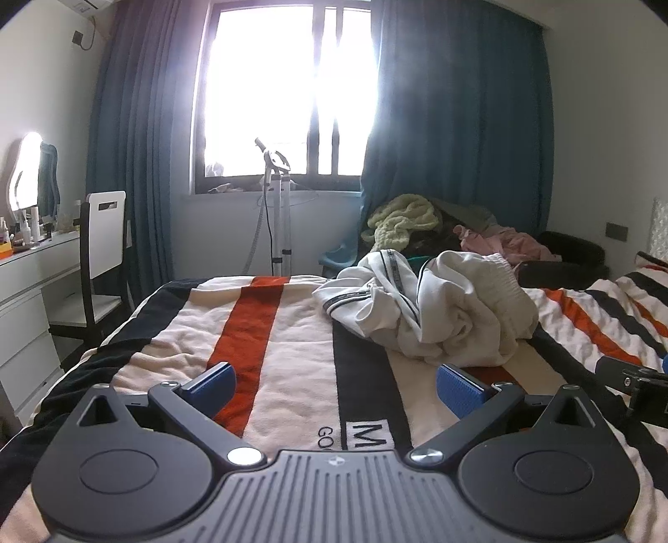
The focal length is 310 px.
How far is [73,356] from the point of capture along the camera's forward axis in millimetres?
1291

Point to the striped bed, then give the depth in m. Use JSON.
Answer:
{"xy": [259, 334], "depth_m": 0.487}

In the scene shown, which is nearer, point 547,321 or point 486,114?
point 547,321

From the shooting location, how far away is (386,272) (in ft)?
1.895

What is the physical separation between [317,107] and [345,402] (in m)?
1.859

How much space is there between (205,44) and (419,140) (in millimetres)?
1578

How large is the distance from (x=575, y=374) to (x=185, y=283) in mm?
769

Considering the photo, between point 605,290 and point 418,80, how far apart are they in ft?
4.961

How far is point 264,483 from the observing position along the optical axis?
5.1 centimetres

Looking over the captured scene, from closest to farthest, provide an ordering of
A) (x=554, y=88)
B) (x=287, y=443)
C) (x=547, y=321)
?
1. (x=287, y=443)
2. (x=547, y=321)
3. (x=554, y=88)

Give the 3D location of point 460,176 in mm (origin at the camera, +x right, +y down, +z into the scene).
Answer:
(746, -689, 1686)

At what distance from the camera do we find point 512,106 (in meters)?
1.569

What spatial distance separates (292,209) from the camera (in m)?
1.723

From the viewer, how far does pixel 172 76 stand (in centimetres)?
136.3

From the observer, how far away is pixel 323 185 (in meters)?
1.790

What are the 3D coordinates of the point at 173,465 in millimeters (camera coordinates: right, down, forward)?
(-34, 37, 51)

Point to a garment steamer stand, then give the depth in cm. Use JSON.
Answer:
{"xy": [277, 209], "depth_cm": 165.6}

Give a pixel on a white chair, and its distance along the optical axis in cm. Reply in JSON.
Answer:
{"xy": [102, 250], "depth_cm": 107.2}

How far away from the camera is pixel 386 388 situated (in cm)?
37.9
